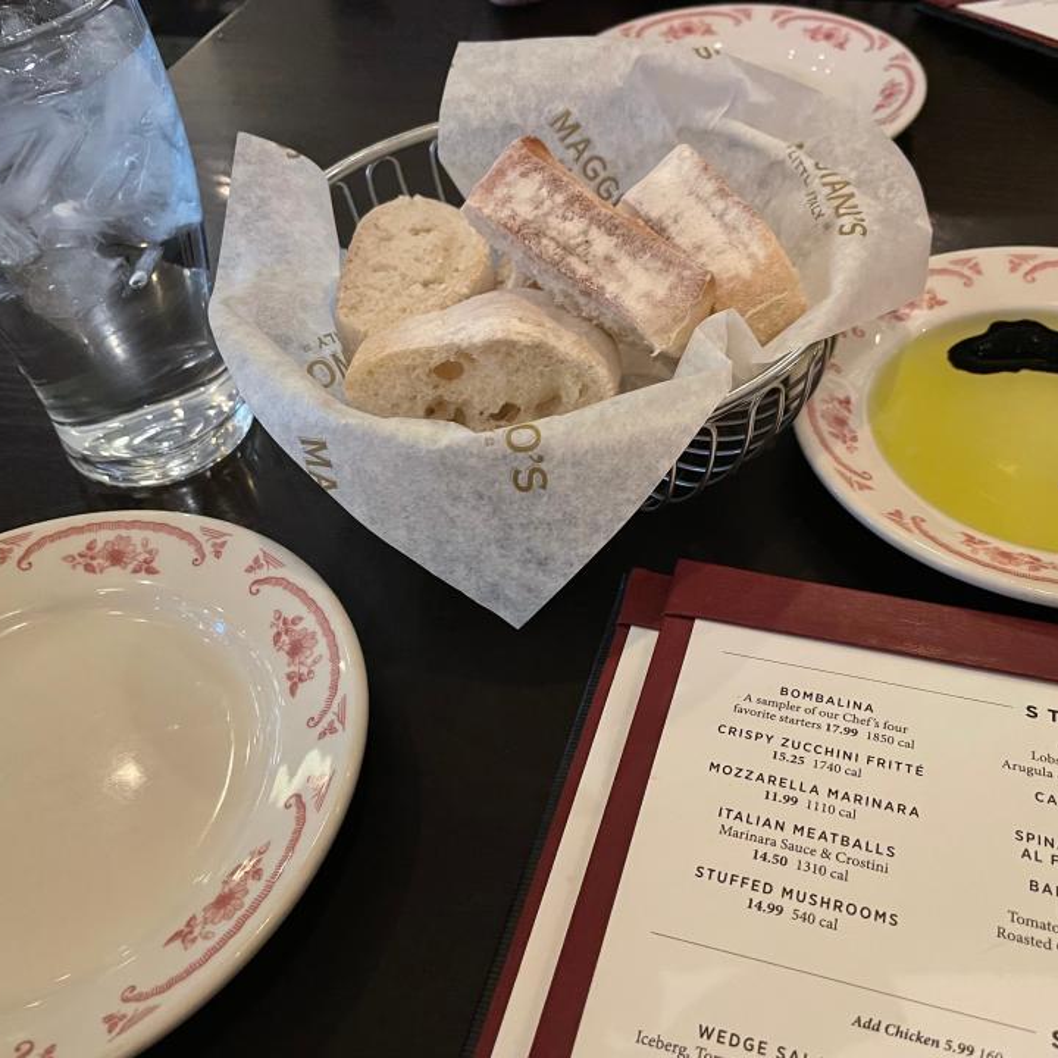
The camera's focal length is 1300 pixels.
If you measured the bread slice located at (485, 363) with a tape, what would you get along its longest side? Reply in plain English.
Around 8.8 cm long.
